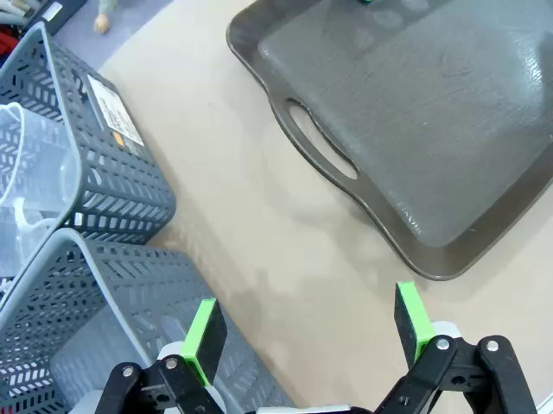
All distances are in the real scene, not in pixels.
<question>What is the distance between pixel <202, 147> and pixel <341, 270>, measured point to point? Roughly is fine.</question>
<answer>16 cm</answer>
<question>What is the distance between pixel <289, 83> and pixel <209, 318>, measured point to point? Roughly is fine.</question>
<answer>21 cm</answer>
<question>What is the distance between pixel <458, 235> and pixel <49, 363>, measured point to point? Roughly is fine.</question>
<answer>49 cm</answer>
